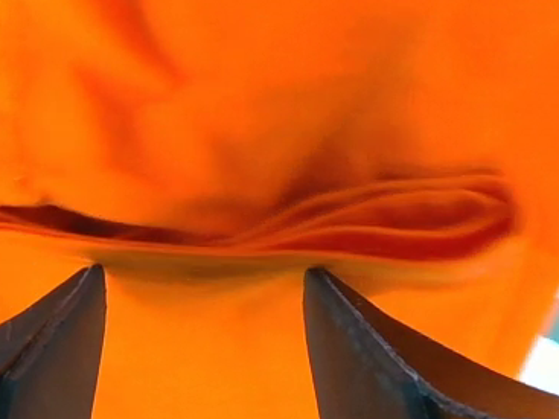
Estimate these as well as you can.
[request] What's the approach distance from the fingertips to the orange cloth seen at (212,64)? Give it in cm. Roughly is fine.
[reply] 4
